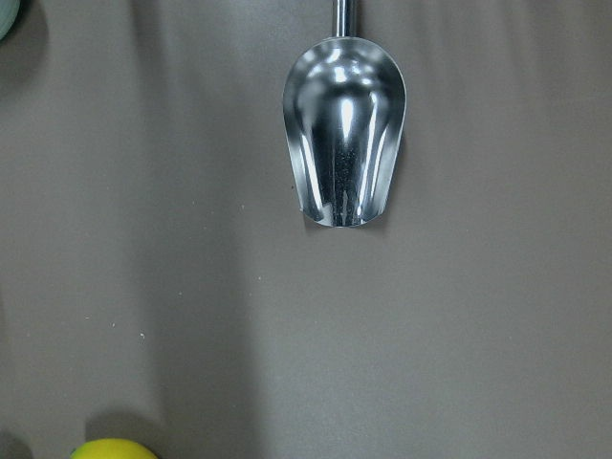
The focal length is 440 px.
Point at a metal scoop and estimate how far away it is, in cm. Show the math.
Pixel: (344, 134)
Opposite edges: (283, 113), (405, 113)
Apparent size = 405 − 283 = 122 px
Physical size ≈ 9.6 cm
Distance = focal length × physical size ÷ apparent size = 440 × 9.6 ÷ 122 = 34.6 cm
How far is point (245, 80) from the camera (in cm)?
38.7
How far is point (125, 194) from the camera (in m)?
0.39
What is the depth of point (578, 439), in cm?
37.0
